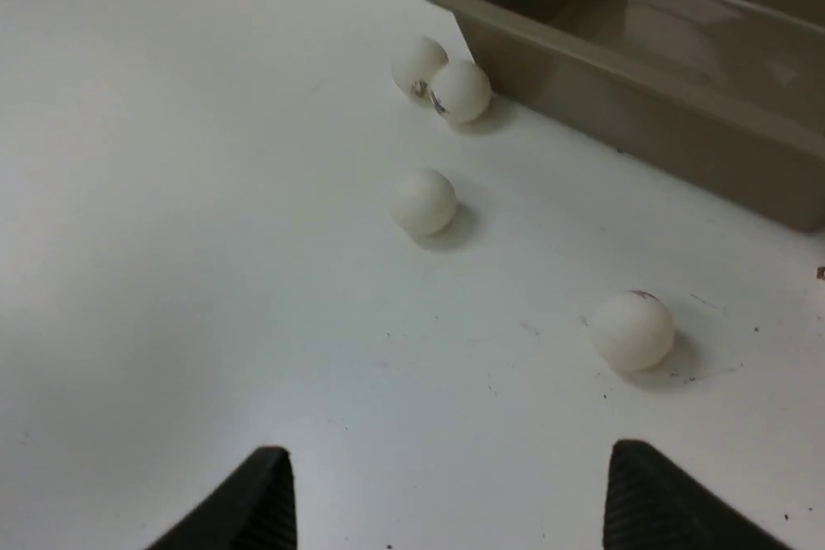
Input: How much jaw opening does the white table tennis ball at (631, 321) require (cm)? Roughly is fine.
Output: 4 cm wide.
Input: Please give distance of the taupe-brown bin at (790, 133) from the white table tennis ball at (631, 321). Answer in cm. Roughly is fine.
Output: Approximately 11 cm.
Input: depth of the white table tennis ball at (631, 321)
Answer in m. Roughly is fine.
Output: Close to 0.35 m.
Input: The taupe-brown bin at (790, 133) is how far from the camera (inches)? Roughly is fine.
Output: About 13 in from the camera.
